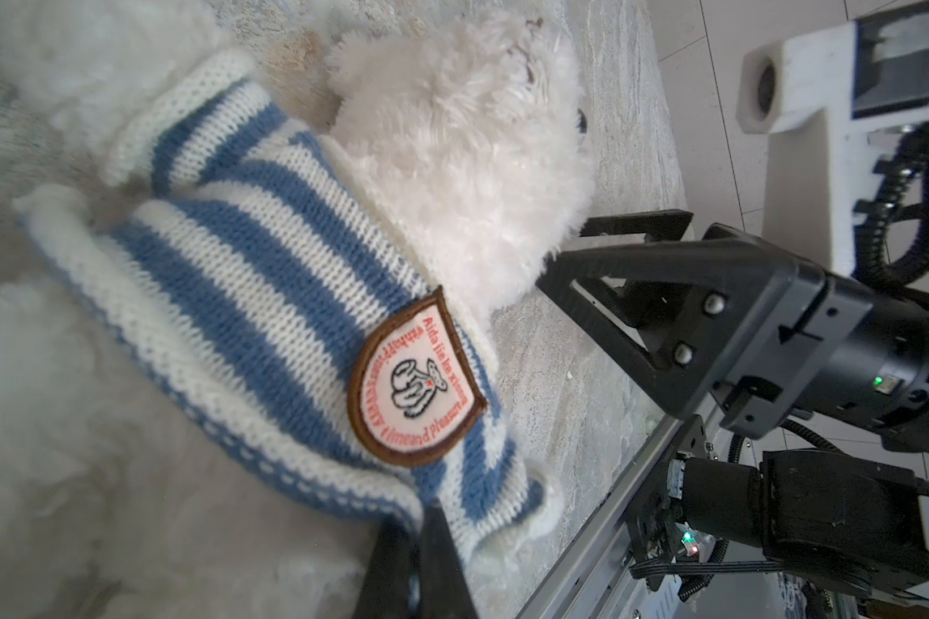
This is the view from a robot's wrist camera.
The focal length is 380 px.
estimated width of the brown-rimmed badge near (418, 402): 0.03 m
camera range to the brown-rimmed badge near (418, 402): 0.09 m
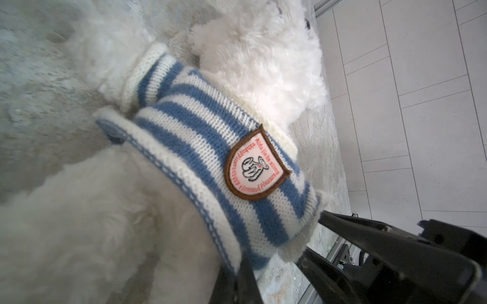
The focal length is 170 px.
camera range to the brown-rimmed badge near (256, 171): 0.09 m
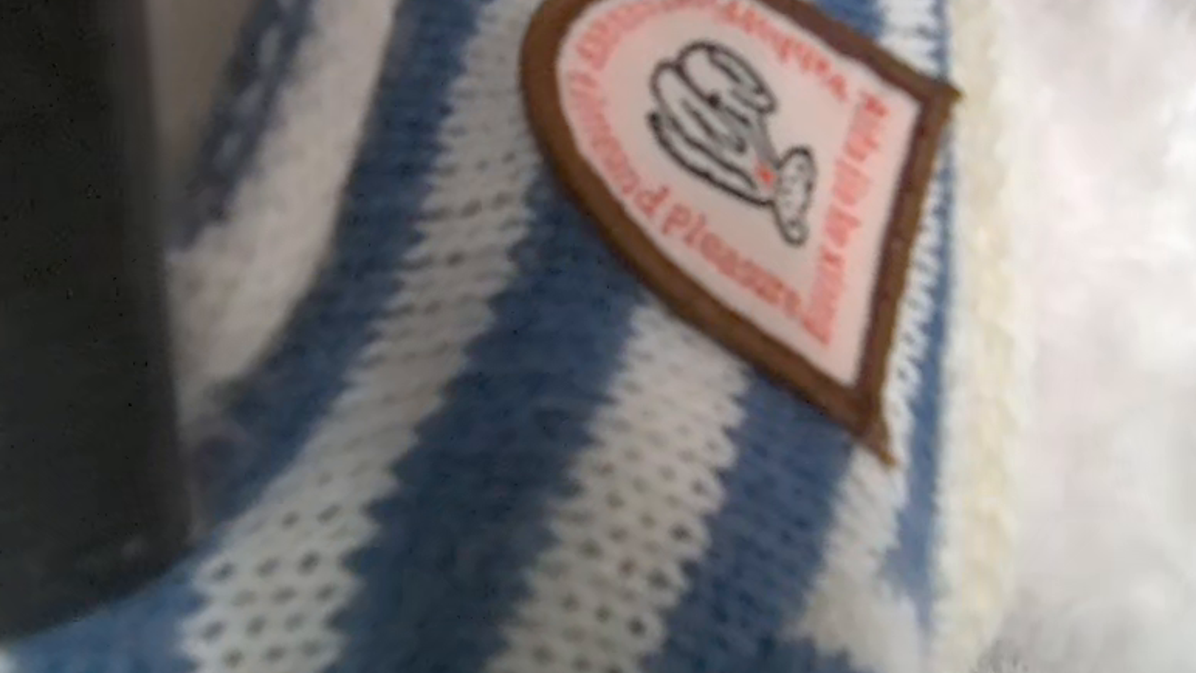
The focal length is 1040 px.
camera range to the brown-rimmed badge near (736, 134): 0.09 m
